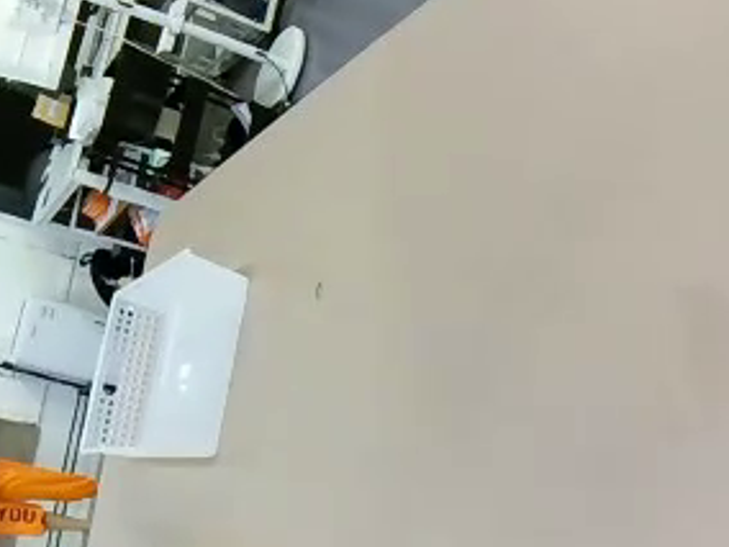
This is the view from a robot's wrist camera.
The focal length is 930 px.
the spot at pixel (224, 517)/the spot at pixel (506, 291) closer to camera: The spot at pixel (506, 291)
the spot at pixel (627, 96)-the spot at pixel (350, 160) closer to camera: The spot at pixel (627, 96)
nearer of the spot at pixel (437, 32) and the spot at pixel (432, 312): The spot at pixel (432, 312)
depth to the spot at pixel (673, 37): 20 in
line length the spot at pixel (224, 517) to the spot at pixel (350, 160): 14 in
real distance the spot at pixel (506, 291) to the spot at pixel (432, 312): 3 in
